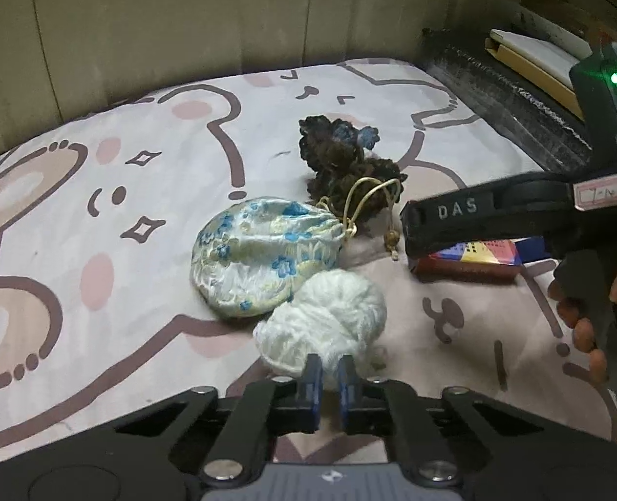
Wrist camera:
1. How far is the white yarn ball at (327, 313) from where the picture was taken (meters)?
0.150 meters
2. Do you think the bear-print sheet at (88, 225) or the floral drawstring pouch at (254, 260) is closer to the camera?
The floral drawstring pouch
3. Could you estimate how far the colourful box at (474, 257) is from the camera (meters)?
0.248 meters
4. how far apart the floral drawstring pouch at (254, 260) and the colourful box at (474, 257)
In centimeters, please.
15.7 centimeters
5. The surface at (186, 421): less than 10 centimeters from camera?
Yes
